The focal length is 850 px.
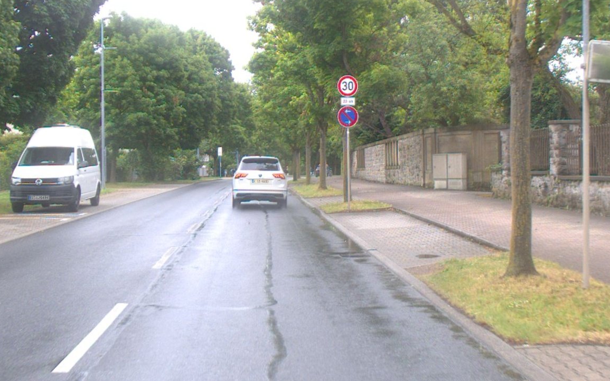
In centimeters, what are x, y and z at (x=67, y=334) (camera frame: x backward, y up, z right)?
(-742, -120, -207)

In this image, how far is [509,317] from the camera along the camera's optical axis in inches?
312

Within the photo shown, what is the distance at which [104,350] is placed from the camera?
6817mm

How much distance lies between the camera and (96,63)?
5100 centimetres

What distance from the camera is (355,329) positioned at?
7.95 meters

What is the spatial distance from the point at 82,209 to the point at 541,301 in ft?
62.4

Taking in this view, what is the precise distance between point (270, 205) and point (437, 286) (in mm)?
18446

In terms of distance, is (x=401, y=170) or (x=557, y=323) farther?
(x=401, y=170)

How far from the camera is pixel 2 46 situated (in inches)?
722

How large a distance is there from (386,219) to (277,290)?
11.0 meters

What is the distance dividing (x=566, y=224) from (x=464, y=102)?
61.3ft

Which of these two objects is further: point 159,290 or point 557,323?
point 159,290

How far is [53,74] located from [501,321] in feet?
71.2

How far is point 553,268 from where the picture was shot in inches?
421

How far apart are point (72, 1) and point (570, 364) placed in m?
21.6

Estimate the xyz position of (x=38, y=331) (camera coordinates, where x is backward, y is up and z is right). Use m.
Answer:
(-7.53, -1.19, -2.36)

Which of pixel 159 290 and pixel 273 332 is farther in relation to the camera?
pixel 159 290

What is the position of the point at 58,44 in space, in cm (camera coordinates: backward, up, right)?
(-2597, 430, -762)

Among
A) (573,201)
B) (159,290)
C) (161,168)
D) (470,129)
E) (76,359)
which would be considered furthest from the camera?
(161,168)

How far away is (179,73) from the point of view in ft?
177

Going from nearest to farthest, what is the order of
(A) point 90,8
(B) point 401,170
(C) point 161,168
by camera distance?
(A) point 90,8
(B) point 401,170
(C) point 161,168

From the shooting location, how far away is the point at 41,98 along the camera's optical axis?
27.3 m

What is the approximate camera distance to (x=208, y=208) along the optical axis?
26.5m
